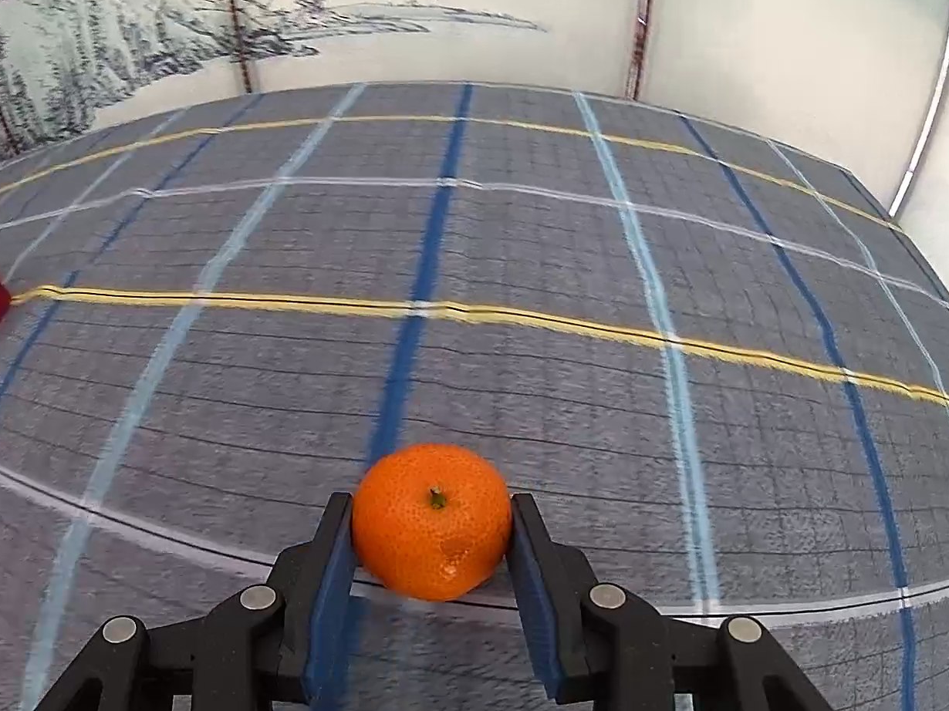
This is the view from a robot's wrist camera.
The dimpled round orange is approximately 35 mm in width.
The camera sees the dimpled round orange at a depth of 97 mm.
